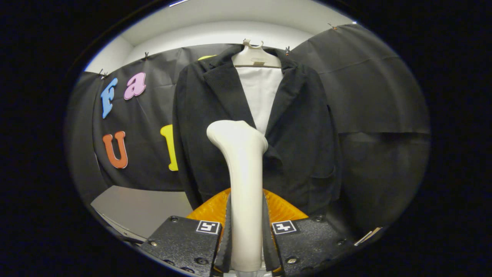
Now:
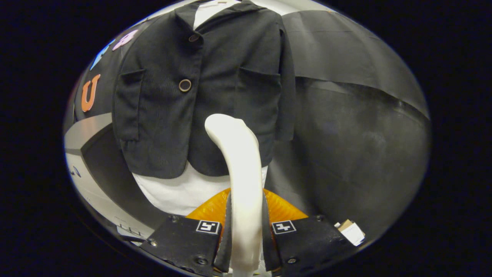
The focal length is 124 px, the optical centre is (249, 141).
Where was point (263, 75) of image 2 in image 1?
[327, 174]
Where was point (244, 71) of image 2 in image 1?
[315, 175]
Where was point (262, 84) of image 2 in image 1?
[326, 179]
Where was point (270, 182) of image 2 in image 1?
hidden
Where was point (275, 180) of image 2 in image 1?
hidden
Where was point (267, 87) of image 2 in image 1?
[328, 179]
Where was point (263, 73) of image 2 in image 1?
[327, 171]
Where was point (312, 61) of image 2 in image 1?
[343, 113]
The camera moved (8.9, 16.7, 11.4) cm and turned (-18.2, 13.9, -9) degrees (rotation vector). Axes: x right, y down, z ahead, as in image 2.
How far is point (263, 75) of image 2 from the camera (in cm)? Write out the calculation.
In image 1: (327, 174)
Lens distortion: too large to triangulate
Depth by eye ≈ 20.0 cm
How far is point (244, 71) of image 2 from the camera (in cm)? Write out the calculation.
In image 1: (315, 175)
Lens distortion: too large to triangulate
Depth by eye ≈ 19.1 cm
